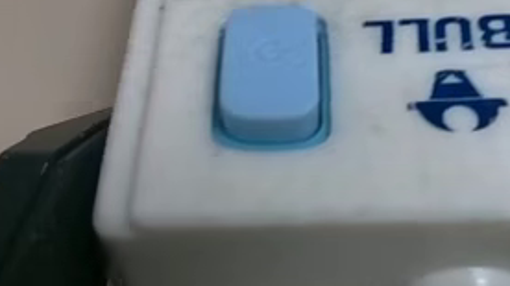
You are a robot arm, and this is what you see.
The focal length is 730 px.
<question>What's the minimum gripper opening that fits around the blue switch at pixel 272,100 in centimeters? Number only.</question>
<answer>1.1</answer>
